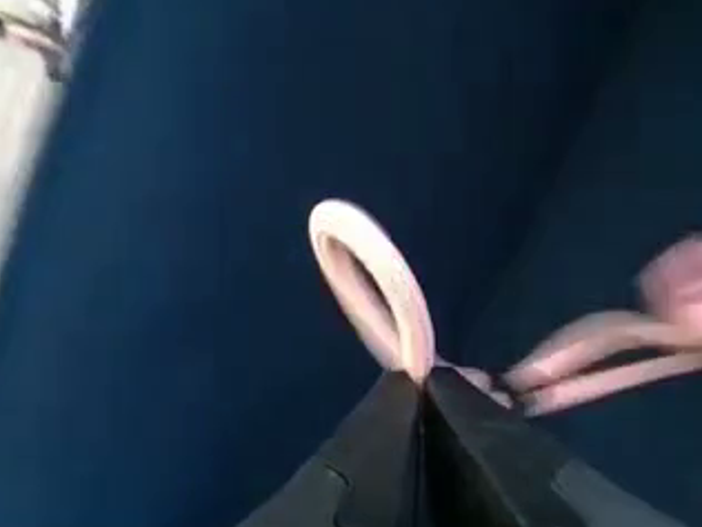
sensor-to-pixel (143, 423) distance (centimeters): 25.3
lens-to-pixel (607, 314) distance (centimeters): 36.1
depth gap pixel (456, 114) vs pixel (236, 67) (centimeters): 7.6
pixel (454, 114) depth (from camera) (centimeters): 29.9
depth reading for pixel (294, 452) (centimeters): 31.5
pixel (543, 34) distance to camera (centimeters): 31.0
